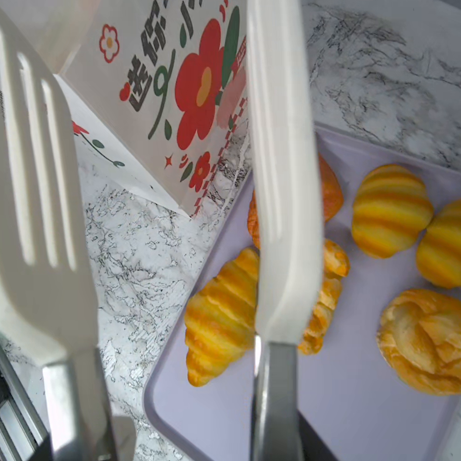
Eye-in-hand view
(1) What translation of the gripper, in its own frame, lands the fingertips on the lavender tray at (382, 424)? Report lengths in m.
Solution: right: 0.193 m / down: 0.205 m / forward: 0.126 m
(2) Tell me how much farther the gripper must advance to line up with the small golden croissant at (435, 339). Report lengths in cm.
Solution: 13.7 cm
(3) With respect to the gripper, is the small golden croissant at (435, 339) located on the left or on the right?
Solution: right
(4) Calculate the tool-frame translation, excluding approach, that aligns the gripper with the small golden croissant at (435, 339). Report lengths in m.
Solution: right: 0.219 m / down: 0.112 m
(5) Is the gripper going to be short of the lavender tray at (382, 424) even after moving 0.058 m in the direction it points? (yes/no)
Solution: yes
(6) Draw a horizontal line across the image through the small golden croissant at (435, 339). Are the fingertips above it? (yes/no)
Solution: no
